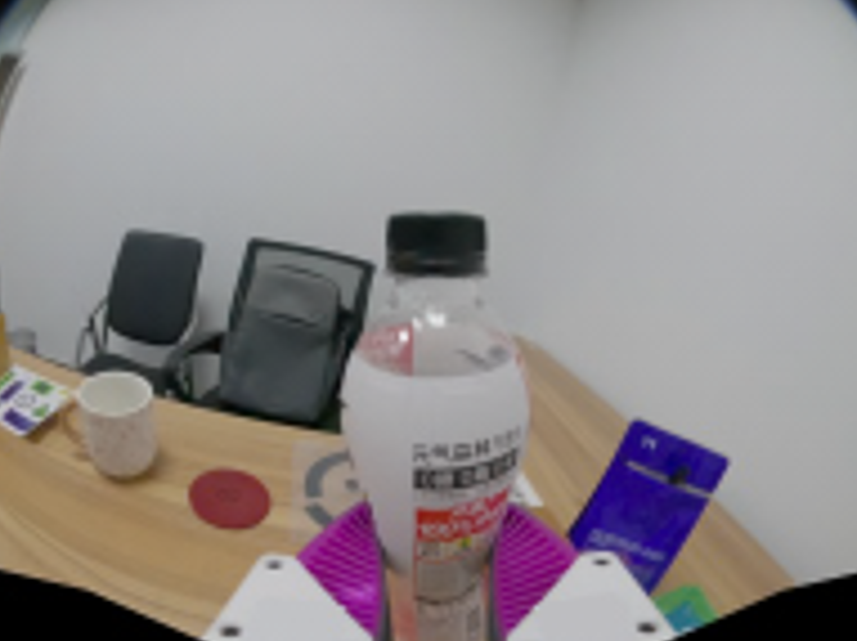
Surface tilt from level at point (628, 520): 81 deg
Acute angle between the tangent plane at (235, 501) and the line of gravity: 89 deg
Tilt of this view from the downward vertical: 77 deg
